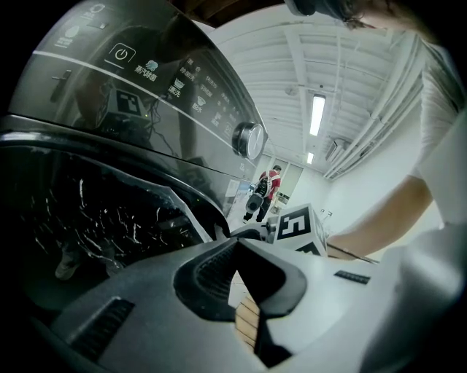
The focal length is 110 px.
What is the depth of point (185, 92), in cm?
7.7
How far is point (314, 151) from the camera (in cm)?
336.9
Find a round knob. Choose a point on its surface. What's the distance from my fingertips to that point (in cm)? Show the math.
Where the fingertips would meet: at (242, 235), depth: about 11.0 cm
Round knob: at (247, 140), depth: about 16.4 cm
Forward = object depth - fingertip depth = 16.4 - 11.0 = 5.4 cm
Right of the fingertips: about 1.1 cm
Down from the fingertips: about -12.2 cm
Total distance = sqrt(forward^2 + right^2 + down^2) = sqrt(5.4^2 + 1.1^2 + (-12.2)^2) = 13.4 cm
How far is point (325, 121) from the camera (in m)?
1.847
